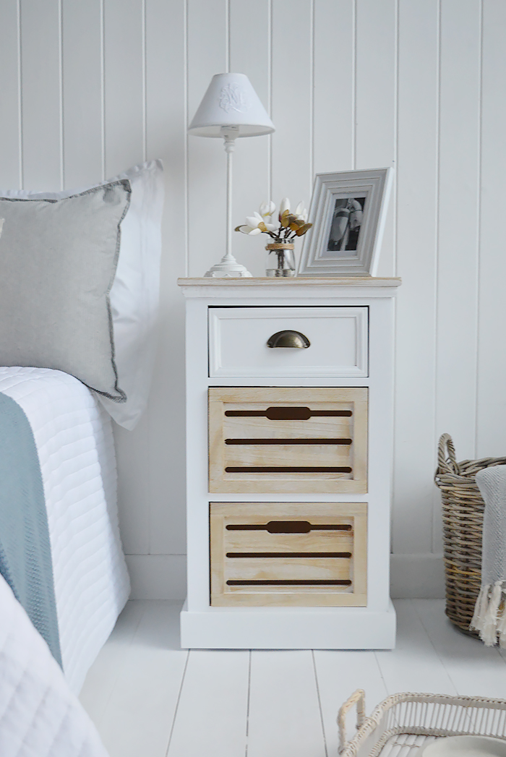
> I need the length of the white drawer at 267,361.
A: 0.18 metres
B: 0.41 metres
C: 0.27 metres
C: 0.27 metres
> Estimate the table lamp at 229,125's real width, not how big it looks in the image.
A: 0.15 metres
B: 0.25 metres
A: 0.15 metres
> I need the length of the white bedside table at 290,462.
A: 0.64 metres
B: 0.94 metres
A: 0.64 metres
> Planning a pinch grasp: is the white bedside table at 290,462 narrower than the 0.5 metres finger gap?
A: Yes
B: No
A: Yes
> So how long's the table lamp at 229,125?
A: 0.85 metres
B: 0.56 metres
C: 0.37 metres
C: 0.37 metres
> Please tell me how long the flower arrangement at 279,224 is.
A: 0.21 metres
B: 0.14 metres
B: 0.14 metres
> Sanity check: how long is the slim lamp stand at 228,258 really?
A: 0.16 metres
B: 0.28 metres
B: 0.28 metres
